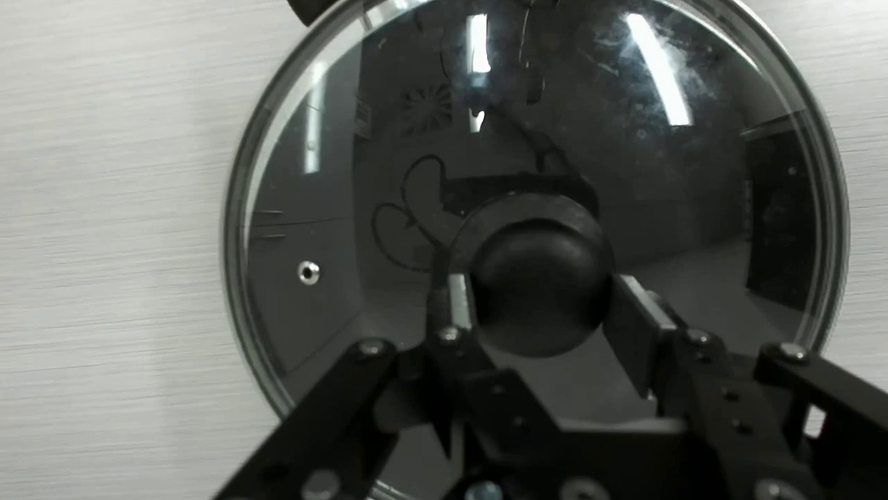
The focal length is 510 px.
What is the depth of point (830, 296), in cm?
20.7
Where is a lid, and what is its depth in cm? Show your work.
Location: (445, 103)
Edges: (226, 218), (833, 144)
Size in the image = √((833 − 226)² + (218 − 144)²) = 611 px
True size ≈ 24.6 cm
Distance = focal length × true size ÷ size in the image = 510 × 24.6 ÷ 611 = 20.5 cm
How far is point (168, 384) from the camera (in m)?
0.349
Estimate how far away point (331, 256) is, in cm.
21.6
